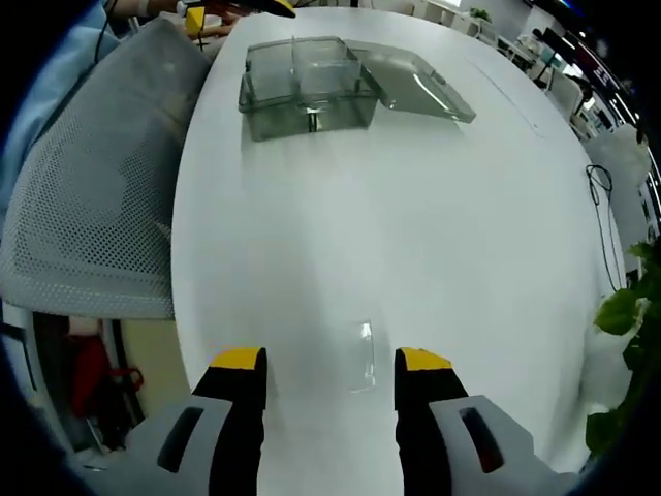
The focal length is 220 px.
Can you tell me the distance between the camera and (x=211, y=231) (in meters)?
0.148

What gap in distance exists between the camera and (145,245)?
0.444ft

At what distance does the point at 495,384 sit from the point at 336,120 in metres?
0.268

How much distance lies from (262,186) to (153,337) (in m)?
0.147

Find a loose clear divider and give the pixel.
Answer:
(364,352)

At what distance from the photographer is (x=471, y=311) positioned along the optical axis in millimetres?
139

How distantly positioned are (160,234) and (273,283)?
12.4 cm

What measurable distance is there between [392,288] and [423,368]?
2.68 inches

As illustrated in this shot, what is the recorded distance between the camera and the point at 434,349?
0.131m

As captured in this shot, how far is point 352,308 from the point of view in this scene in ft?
0.452

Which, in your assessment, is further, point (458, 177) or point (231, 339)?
point (458, 177)

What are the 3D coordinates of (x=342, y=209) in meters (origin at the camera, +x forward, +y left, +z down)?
(0.156, -0.008, -0.031)

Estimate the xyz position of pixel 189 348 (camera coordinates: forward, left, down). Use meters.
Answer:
(0.123, 0.103, 0.070)

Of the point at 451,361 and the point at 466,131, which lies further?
the point at 466,131

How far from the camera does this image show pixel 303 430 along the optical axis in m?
0.113

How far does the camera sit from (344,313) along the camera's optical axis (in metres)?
0.137

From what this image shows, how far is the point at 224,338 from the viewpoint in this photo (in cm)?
12.8

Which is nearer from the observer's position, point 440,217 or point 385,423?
point 385,423
